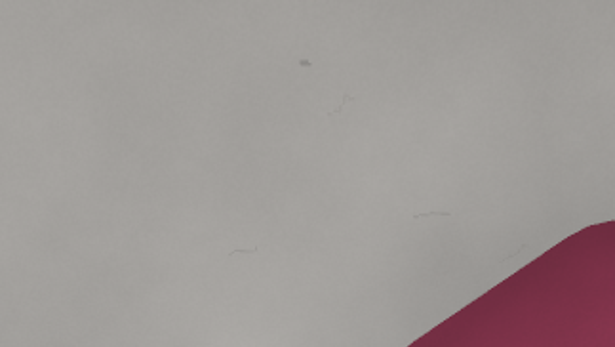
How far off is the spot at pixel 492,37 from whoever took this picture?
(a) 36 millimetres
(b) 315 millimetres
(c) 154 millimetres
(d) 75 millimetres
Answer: (c)
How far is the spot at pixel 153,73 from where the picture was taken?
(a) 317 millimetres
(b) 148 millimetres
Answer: (b)
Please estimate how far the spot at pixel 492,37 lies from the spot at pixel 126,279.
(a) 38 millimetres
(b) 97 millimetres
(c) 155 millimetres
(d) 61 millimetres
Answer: (b)
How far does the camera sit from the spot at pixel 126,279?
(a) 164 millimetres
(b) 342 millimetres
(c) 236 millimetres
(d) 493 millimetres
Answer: (a)
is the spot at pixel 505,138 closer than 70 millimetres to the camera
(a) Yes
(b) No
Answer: (b)
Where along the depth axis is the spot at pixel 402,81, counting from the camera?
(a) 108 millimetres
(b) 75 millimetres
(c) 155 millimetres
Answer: (c)
